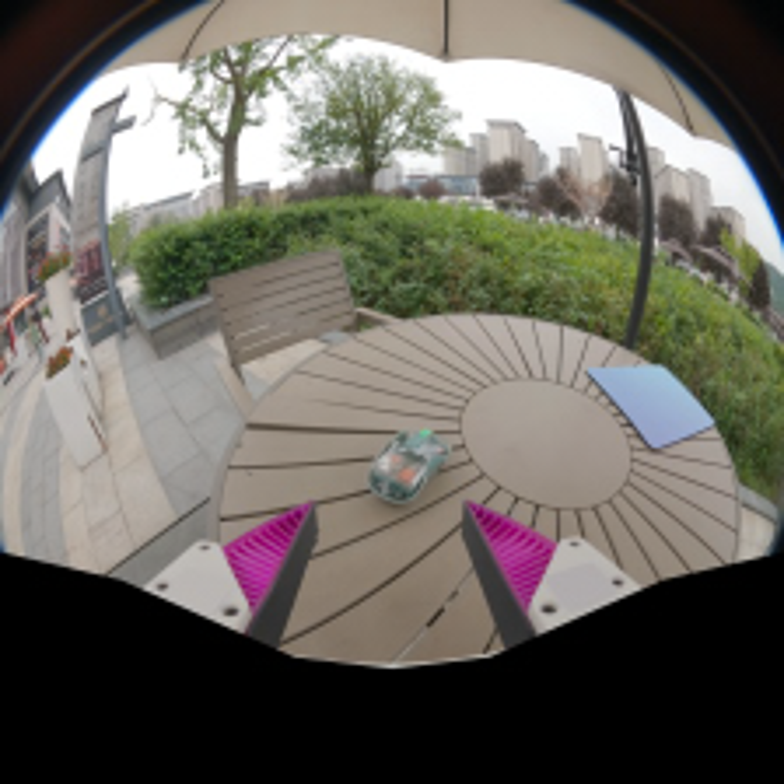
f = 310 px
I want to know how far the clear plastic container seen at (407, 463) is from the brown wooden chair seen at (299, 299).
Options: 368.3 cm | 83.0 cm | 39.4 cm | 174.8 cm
83.0 cm
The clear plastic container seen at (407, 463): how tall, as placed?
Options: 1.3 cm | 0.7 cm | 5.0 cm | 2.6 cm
2.6 cm
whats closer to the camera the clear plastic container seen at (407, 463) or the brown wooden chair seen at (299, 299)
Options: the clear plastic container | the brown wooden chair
the clear plastic container
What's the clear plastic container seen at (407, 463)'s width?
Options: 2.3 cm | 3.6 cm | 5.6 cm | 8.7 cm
5.6 cm
